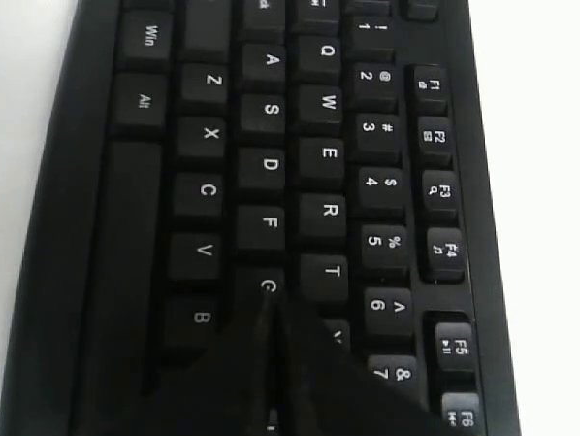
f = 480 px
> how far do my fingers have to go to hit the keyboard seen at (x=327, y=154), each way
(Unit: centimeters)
right 1.8 cm, up 3.8 cm, forward 4.9 cm
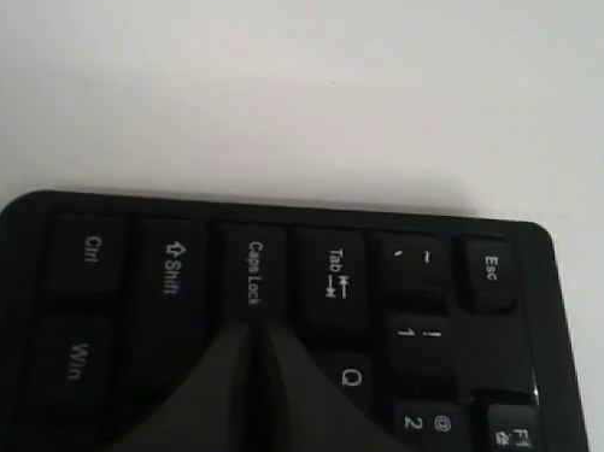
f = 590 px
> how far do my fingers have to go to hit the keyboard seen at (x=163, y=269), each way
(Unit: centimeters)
left 2.1 cm, up 1.6 cm, forward 2.4 cm
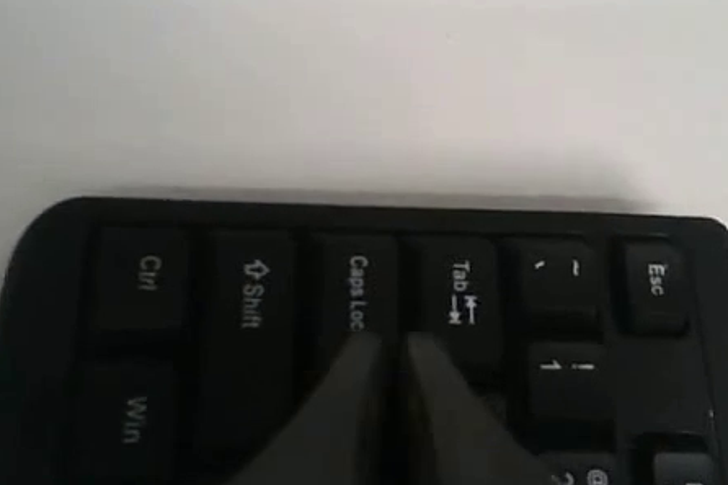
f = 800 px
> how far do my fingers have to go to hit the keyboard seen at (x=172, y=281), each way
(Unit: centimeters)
left 3.9 cm, up 1.0 cm, forward 3.1 cm
